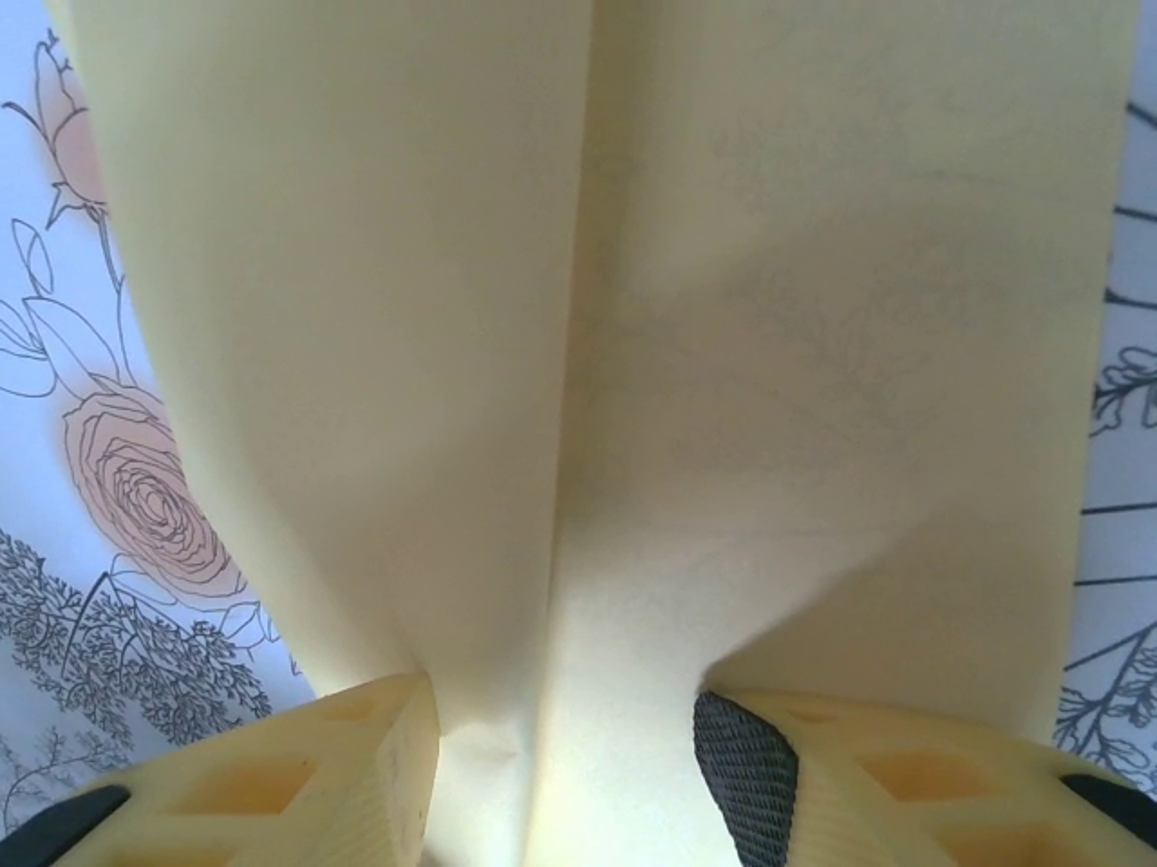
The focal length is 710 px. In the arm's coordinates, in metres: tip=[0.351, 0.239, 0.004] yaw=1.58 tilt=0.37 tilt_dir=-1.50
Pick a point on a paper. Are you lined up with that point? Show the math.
Paper: pixel (841, 235)
Going straight down, the gripper lands at: (592, 701)
Error right in the picture ≈ 0.023 m
Error up in the picture ≈ 0.062 m
Picture right, in the arm's axes = (cos(yaw), sin(yaw)) = (cos(1.58), sin(1.58)) = (-0.009, 1.000)
Picture up, in the arm's axes = (-sin(yaw), cos(yaw)) = (-1.000, -0.009)
Move = error right × picture right + error up × picture up = 0.023 × (-0.009, 1.000) + 0.062 × (-1.000, -0.009) = (-0.062, 0.022) m
New position = tip + move = (0.351, 0.239) + (-0.062, 0.022) = (0.289, 0.261) m
Distance to move = √((-0.062)² + 0.022²) = 0.066 m
Lined up (within 0.02 m)? 0.066 ≥ 0.02, so no
